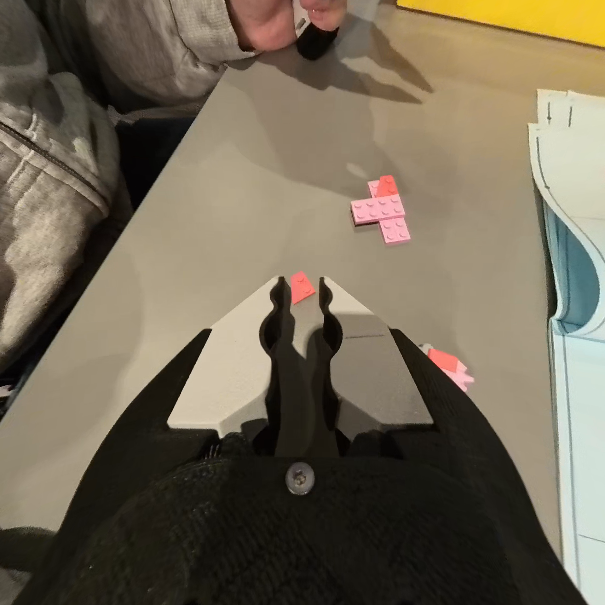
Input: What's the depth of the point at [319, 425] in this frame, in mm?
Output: 132 mm or so.
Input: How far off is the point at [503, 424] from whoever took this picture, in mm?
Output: Roughly 130 mm from the viewpoint.
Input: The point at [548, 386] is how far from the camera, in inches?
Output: Looks like 5.3 in.
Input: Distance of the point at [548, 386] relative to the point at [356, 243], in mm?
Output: That's roughly 130 mm.
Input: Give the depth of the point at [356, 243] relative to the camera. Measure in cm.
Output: Somewhere near 16.4 cm.
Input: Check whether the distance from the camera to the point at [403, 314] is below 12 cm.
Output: no
